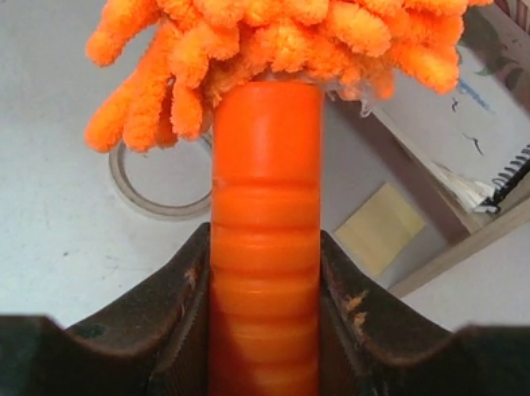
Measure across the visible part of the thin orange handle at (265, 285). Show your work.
Physical span: about 2.2 cm
Opposite edges: (210, 285), (319, 286)
Apparent span = sqrt((319 - 210)^2 + (286 - 285)^2) = 109 px
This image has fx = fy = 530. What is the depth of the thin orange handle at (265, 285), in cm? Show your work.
Distance from the camera = focal length * physical span / apparent span = 530 * 2.2 / 109 = 10.7 cm
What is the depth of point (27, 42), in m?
0.441
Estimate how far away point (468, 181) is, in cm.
32.4
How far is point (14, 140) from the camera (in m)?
0.394
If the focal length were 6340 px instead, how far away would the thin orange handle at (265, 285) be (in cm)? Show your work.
Distance from the camera = focal length * physical span / apparent span = 6340 * 2.2 / 109 = 128.0 cm
